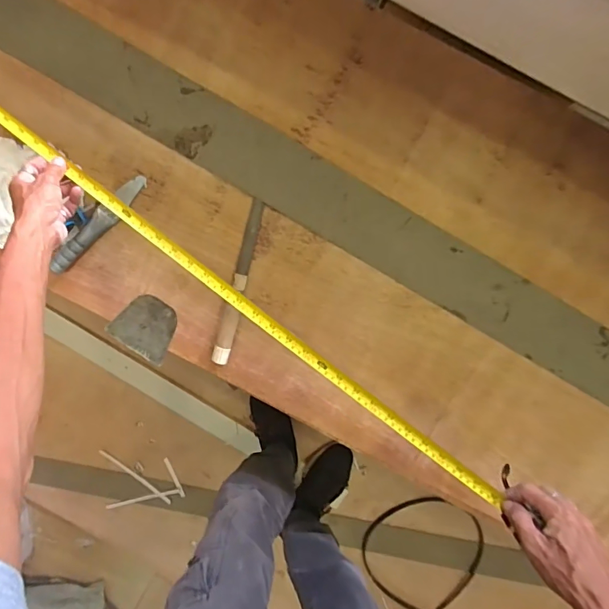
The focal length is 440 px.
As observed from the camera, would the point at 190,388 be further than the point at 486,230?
Yes

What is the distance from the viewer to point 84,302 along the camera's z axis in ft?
2.251

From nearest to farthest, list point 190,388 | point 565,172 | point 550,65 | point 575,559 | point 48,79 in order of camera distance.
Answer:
point 550,65, point 575,559, point 48,79, point 565,172, point 190,388

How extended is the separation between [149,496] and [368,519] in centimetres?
56.7

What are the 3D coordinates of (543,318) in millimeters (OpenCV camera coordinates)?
(360, 18, 755)

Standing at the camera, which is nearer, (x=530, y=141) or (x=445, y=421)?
(x=530, y=141)

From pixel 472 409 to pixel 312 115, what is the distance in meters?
0.532

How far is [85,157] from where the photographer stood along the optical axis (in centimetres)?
64.2

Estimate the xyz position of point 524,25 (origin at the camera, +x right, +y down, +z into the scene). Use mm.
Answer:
(197, -257, 429)

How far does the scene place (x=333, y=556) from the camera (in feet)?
2.773

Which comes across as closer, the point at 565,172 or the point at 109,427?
the point at 565,172

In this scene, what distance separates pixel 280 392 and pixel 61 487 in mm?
774

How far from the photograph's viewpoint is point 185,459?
115.0 centimetres

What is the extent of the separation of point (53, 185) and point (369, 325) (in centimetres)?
50.2

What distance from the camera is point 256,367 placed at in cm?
73.9

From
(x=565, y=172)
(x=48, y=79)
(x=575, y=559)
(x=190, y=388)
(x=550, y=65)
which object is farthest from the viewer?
(x=190, y=388)

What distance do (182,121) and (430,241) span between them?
428 mm

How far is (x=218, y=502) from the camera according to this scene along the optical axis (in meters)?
0.807

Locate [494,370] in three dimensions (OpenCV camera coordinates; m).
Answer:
(0.290, 0.102, 0.763)

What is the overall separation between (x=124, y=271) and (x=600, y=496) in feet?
2.852

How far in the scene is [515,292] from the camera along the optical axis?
0.744m

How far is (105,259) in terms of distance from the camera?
0.680m

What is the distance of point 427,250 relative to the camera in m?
0.732
